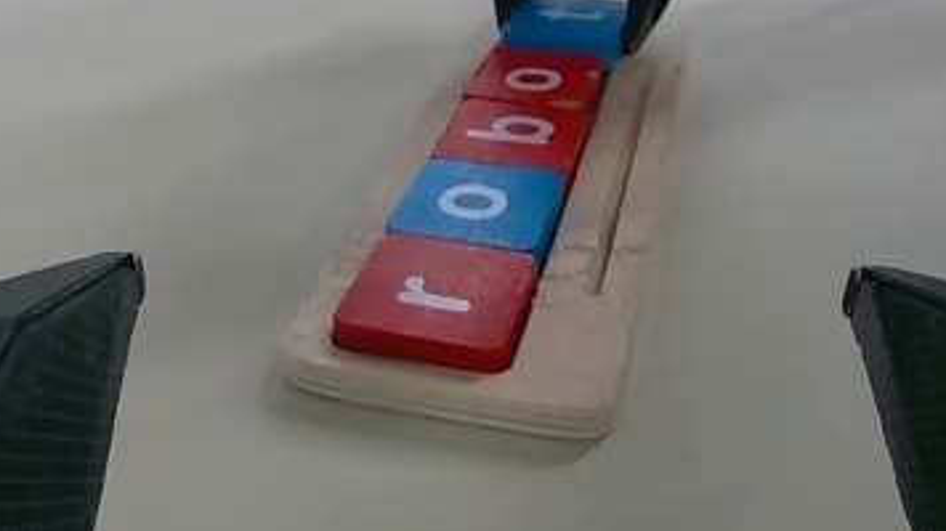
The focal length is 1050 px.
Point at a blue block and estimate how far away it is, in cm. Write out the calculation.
Location: (474, 203)
Endpoints: (411, 190), (560, 219)
Apparent span = √((560 - 411)² + (219 - 190)²) = 152 px
True span ≈ 3.3 cm
Depth = focal length · true span / apparent span = 1050 · 3.3 / 152 = 22.8 cm
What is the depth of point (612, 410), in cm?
17.7
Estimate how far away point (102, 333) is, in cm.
9.3
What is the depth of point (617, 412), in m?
0.18
